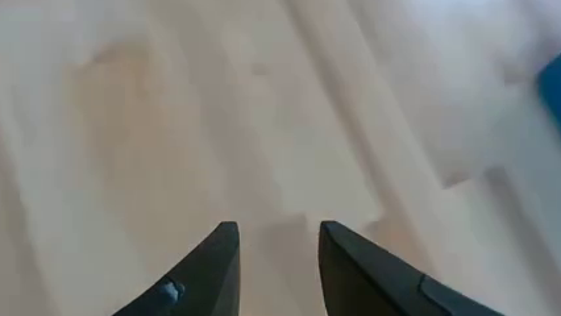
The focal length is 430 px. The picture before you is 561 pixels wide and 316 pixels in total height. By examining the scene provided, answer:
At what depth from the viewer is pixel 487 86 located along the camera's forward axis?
29.0cm

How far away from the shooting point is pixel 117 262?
20.9 cm

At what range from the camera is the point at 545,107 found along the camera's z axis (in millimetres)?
295

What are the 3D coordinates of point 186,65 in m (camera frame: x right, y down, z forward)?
(-0.055, -0.054, 0.248)

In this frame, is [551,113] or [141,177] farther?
[551,113]

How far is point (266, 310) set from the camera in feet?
0.718

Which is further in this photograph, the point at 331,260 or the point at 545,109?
the point at 545,109

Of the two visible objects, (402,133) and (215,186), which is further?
(402,133)

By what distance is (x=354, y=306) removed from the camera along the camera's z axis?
3.24 inches

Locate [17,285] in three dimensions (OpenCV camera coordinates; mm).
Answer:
(-127, 61, 196)

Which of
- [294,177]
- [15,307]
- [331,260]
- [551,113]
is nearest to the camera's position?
[331,260]

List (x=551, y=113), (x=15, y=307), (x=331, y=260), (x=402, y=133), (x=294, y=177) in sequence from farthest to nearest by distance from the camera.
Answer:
1. (x=551, y=113)
2. (x=402, y=133)
3. (x=294, y=177)
4. (x=15, y=307)
5. (x=331, y=260)

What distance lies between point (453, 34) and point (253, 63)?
0.139 meters

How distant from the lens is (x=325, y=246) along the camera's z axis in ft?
0.329

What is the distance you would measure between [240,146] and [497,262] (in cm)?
16.3

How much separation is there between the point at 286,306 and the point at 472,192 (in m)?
0.132

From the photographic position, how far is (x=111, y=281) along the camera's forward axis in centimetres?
20.6

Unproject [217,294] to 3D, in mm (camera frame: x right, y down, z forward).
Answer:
(-10, 22, 67)

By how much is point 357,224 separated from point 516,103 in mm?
141

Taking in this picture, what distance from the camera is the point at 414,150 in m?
0.264

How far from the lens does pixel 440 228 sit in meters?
0.253

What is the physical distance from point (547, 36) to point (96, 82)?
30.1cm

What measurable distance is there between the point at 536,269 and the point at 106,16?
292mm
